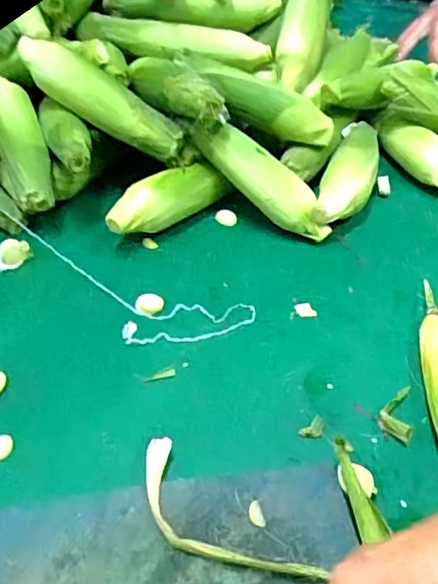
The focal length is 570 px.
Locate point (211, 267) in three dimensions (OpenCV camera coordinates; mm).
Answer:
(-9, -27, 627)

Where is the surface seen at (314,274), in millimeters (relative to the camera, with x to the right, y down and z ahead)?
(105, -20, 623)

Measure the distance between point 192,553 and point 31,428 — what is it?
184mm

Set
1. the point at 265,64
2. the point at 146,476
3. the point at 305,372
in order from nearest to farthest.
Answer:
the point at 146,476 → the point at 305,372 → the point at 265,64

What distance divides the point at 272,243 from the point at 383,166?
23.9cm

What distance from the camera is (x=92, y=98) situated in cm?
64.5

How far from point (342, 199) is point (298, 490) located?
13.39 inches

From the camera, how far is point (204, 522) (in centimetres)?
41.1

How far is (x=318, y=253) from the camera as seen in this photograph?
65.3 cm

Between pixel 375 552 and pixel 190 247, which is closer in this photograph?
pixel 375 552

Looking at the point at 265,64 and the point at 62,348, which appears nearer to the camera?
the point at 62,348

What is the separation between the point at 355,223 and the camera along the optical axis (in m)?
0.68

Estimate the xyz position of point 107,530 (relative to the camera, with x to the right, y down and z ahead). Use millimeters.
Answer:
(-80, 172, 414)

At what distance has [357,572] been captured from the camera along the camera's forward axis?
11.05 inches

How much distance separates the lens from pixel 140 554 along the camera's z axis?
1.314ft

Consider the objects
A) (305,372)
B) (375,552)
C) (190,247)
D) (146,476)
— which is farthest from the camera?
(190,247)

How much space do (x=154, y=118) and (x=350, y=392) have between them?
378 millimetres

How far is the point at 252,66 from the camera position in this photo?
2.520 ft

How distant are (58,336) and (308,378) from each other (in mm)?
249

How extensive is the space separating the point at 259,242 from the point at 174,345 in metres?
0.18

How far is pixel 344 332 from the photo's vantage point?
0.57 metres

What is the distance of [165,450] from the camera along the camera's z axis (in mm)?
456

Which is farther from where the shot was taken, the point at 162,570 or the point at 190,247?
the point at 190,247
